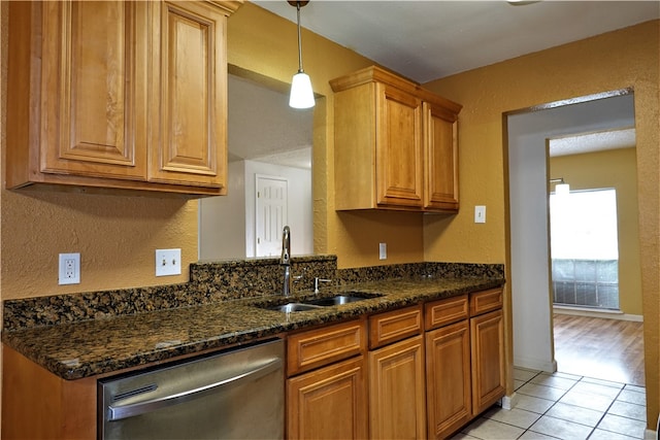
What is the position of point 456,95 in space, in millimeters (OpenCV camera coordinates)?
(959, -947, 3254)

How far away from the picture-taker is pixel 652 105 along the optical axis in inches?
96.9

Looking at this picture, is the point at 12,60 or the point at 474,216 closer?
the point at 12,60

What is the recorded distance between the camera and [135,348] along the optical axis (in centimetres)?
121

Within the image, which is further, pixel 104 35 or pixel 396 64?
pixel 396 64

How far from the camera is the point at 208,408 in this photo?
1.31 metres

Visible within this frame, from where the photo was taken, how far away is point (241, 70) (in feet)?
7.23

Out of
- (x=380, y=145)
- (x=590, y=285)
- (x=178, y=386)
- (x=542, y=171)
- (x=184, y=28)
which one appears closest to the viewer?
(x=178, y=386)

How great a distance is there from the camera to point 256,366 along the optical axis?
1445 mm

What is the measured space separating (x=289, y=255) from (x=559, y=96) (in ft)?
6.73

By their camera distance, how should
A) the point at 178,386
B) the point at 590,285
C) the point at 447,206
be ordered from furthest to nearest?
the point at 590,285 > the point at 447,206 > the point at 178,386

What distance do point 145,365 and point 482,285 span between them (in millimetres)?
2119

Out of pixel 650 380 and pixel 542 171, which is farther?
pixel 542 171

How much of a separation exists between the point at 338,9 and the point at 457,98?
52.5 inches

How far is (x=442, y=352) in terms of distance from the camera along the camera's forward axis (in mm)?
2383

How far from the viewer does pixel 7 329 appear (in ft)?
4.67

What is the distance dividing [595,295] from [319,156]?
5.32 metres

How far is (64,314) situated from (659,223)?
299cm

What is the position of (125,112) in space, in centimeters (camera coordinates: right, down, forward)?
(-68, -35, 141)

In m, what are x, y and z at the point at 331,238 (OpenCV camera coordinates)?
(0.01, 0.11, 2.64)

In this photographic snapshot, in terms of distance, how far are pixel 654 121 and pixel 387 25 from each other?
5.33 feet

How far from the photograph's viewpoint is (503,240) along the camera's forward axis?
299 centimetres

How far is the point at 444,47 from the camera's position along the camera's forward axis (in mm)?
2797
